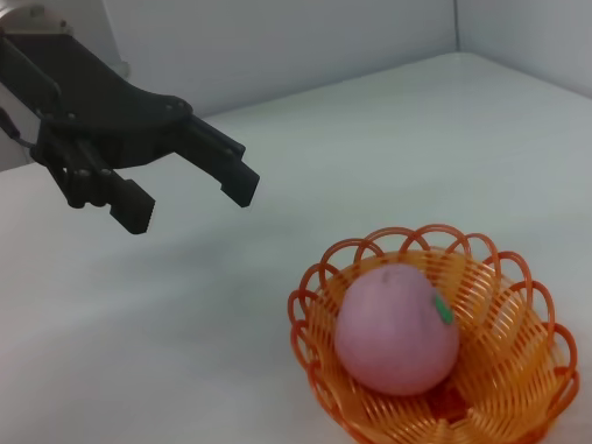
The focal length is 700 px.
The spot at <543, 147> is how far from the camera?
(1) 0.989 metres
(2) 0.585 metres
2

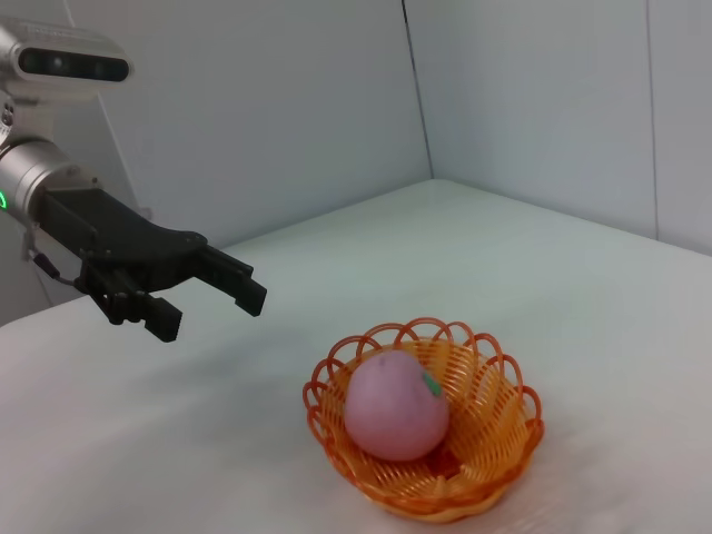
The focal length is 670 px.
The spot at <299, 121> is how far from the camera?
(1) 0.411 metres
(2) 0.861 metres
2

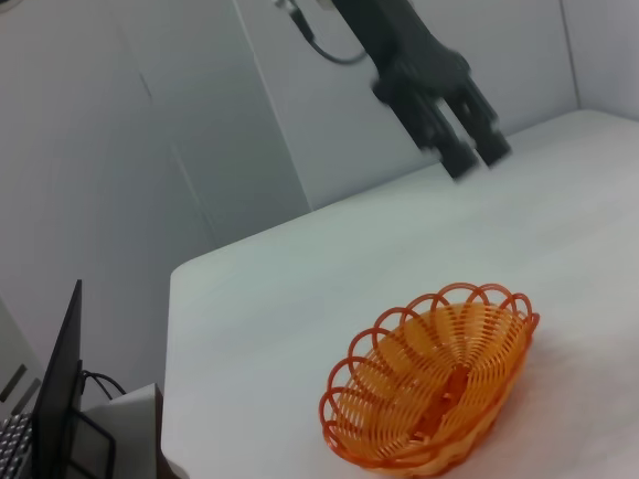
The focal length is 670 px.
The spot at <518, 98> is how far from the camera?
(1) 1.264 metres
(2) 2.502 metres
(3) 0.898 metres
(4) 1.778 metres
3

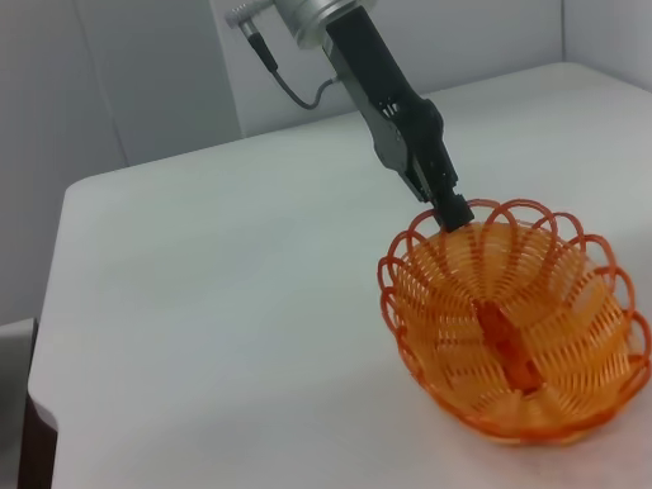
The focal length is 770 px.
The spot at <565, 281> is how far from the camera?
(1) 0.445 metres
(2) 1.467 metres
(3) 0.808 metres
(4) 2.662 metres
1

